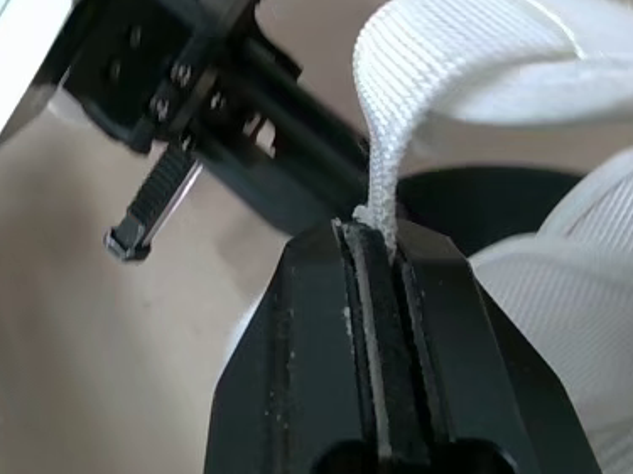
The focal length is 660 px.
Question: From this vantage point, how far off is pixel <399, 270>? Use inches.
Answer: About 2.9 in

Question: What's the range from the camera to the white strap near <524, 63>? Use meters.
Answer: About 0.083 m

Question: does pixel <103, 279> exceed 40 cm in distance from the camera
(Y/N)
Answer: N

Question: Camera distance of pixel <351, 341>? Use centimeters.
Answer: About 6.5 cm

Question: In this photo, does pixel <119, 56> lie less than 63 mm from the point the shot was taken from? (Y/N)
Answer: N

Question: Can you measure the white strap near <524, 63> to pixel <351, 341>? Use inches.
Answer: About 1.7 in

